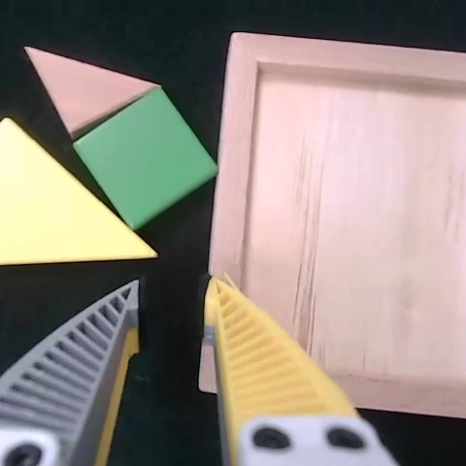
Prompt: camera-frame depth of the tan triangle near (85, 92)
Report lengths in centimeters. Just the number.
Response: 16.3

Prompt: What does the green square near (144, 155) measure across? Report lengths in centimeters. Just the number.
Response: 3.7

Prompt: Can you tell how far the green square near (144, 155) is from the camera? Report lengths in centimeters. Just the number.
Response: 15.4

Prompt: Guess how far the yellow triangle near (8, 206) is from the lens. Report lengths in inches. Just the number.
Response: 6.2

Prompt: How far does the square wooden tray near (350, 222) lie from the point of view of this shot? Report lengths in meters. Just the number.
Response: 0.158

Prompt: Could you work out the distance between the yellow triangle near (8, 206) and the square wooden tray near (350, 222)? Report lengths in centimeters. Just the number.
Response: 12.3

